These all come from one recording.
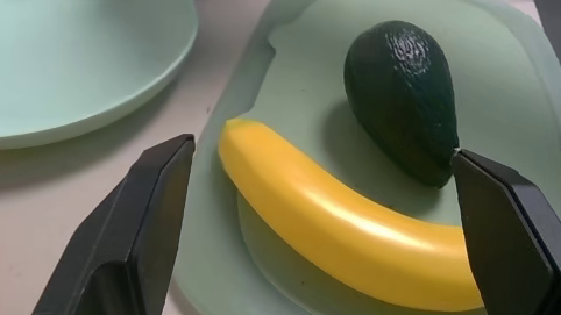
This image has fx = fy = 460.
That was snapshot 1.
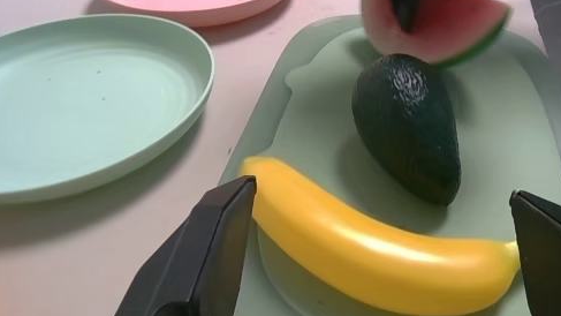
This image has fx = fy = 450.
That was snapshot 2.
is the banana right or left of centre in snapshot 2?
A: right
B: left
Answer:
A: right
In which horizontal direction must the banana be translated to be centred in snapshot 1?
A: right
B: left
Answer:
B: left
